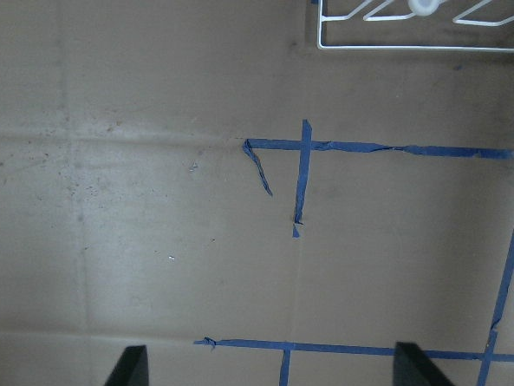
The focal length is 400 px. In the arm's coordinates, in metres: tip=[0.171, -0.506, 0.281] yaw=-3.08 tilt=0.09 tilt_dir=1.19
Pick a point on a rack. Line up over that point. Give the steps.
Rack: pixel (411, 34)
Going straight down, the gripper lands at: (260, 210)
Gap right in the picture ≈ 0.148 m
Gap up in the picture ≈ 0.174 m
Picture right, in the arm's axes = (cos(yaw), sin(yaw)) = (cos(-3.08), sin(-3.08)) = (-0.998, -0.062)
Picture up, in the arm's axes = (-sin(yaw), cos(yaw)) = (0.062, -0.998)
Move = gap right * picture right + gap up * picture up = 0.148 * (-0.998, -0.062) + 0.174 * (0.062, -0.998) = (-0.137, -0.183) m
New position = tip + move = (0.171, -0.506) + (-0.137, -0.183) = (0.034, -0.689) m
Distance to move = sqrt((-0.137)^2 + (-0.183)^2) = 0.229 m
Lined up before moving (within 0.02 m)? 0.229 >= 0.02, so no
